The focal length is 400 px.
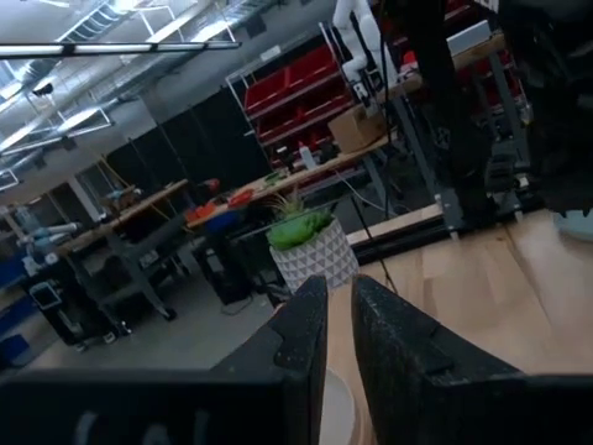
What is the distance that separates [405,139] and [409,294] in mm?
2511

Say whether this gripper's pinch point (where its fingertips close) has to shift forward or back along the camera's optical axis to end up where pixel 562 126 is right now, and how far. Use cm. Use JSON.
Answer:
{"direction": "forward", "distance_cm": 28.4}

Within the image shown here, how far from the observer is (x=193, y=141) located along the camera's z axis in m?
4.279

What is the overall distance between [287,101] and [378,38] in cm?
146.4

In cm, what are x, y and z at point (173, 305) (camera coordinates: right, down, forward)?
(-116.1, 79.0, 381.1)

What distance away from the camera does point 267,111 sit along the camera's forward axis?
150.64 inches

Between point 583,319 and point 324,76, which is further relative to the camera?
point 324,76

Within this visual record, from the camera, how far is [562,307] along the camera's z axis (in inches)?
16.88

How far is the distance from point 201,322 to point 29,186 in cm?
357.0

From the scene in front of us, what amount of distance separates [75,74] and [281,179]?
3388mm

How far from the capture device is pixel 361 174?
11.560 ft

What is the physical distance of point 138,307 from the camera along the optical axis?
394.3 centimetres

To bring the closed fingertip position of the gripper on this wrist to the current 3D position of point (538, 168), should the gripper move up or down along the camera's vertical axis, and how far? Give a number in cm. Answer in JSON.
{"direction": "up", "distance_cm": 8.0}

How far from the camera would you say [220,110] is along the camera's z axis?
4.196 meters

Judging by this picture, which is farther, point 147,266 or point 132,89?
point 132,89

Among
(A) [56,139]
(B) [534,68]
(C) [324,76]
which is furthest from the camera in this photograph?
(A) [56,139]

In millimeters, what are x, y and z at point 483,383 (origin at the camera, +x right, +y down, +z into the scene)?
(21, 18, 43)

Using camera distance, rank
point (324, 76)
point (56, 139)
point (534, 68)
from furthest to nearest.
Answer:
point (56, 139) > point (324, 76) > point (534, 68)

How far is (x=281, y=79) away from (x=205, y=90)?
4.730 feet

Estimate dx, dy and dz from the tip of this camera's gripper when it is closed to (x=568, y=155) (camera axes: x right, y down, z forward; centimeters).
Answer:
(26.6, -8.9, 29.0)

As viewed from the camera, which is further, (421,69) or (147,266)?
(147,266)

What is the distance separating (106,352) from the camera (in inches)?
139.10

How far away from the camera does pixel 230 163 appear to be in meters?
4.163

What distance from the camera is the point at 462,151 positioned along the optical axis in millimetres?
627

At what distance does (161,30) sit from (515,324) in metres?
4.919

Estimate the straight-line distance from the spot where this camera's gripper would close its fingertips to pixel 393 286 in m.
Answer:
0.527

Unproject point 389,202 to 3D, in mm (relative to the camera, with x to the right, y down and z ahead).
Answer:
(749, -163, 3193)
